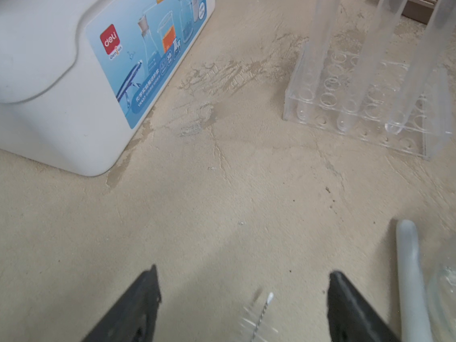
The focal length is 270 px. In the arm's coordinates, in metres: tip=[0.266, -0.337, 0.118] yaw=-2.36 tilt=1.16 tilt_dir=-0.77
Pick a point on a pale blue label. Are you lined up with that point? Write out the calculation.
Pale blue label: at (141, 34)
Spot straight below the gripper: (249, 327)
Error right in the image ≈ -0.081 m
Error up in the image ≈ 0.182 m
Image right, in the arm's axes = (cos(yaw), sin(yaw)) = (cos(-2.36), sin(-2.36)) = (-0.710, -0.704)
Image up, in the arm's axes = (-sin(yaw), cos(yaw)) = (0.704, -0.710)
Move = error right × image right + error up × image up = -0.081 × (-0.710, -0.704) + 0.182 × (0.704, -0.710) = (0.186, -0.072) m
Target = tip + move = (0.266, -0.337) + (0.186, -0.072) = (0.452, -0.409) m
Distance to move = √(0.186² + (-0.072)²) = 0.199 m
Lined up (within 0.02 m)? 0.199 ≥ 0.02, so no
